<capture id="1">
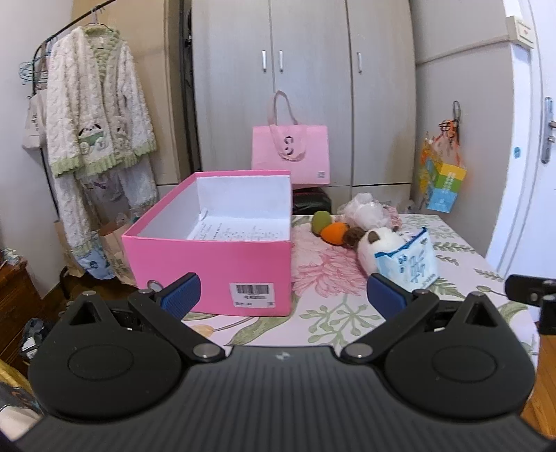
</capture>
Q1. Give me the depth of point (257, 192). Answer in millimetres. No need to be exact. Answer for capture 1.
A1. Approx. 536 mm

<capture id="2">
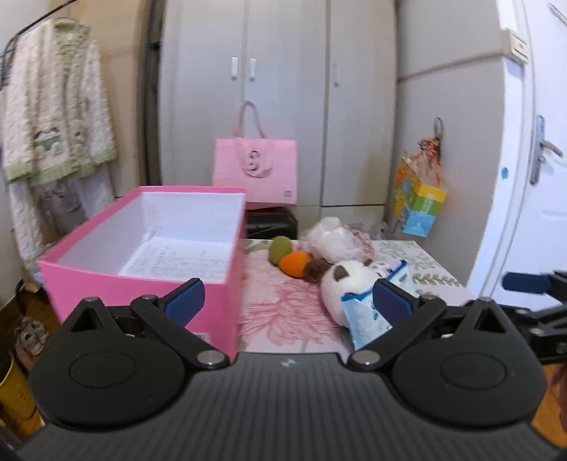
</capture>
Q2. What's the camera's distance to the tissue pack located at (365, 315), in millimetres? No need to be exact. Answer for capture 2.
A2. Approx. 233 mm

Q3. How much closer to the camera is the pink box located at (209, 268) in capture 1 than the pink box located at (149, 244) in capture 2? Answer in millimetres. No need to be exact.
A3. 173 mm

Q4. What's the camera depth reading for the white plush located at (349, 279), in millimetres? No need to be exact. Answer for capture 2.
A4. Approx. 287 mm

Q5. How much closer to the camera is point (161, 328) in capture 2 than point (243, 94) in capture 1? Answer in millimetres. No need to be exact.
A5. 966 mm

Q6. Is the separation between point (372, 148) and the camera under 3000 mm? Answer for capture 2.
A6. Yes

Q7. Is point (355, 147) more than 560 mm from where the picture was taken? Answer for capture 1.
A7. Yes

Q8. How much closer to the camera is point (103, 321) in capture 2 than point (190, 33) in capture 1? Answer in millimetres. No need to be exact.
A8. 941 mm

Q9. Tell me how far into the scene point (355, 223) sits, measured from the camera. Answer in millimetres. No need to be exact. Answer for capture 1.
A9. Approx. 407 mm

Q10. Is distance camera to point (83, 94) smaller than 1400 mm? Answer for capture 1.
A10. Yes

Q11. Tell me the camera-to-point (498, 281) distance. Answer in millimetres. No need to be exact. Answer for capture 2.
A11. Approx. 678 mm

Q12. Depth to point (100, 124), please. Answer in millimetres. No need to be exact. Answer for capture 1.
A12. Approx. 799 mm

